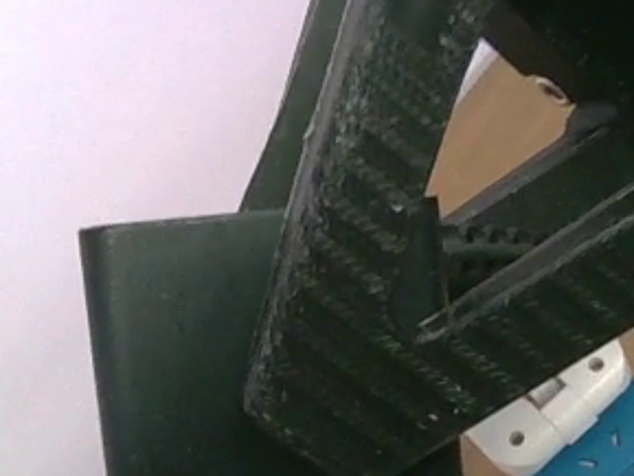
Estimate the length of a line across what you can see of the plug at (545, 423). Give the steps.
Real size ≈ 6.1 cm
Edge pixels: (489, 459), (629, 372)
Size in the image = √((629 − 489)² + (459 − 372)²) = 165 px
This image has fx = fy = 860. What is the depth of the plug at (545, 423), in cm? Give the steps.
Distance from the camera = focal length × real size / size in the image = 860 × 6.1 / 165 = 31.8 cm
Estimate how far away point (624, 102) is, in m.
0.108
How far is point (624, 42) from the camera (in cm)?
10.3
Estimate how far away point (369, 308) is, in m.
0.076
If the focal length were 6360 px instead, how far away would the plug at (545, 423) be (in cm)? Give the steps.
Distance from the camera = focal length × real size / size in the image = 6360 × 6.1 / 165 = 235.1 cm
